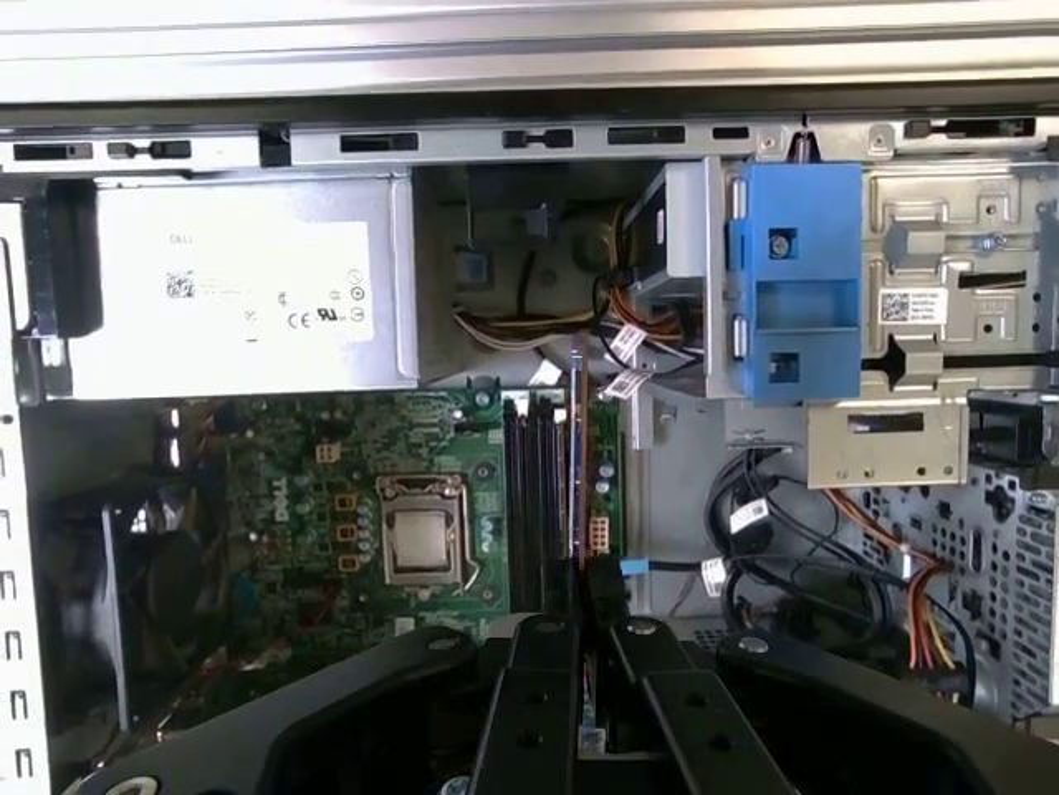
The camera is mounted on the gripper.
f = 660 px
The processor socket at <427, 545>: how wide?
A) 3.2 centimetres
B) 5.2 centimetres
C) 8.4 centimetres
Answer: B
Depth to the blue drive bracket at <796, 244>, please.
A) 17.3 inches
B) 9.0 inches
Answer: B
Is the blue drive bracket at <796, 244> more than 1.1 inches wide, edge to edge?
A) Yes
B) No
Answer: A
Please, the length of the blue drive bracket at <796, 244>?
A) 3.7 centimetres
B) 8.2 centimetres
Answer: B
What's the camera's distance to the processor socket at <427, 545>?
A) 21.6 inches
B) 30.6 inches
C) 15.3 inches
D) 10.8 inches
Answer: C
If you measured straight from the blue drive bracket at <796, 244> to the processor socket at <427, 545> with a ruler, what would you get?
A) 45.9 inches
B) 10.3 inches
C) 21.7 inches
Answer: B
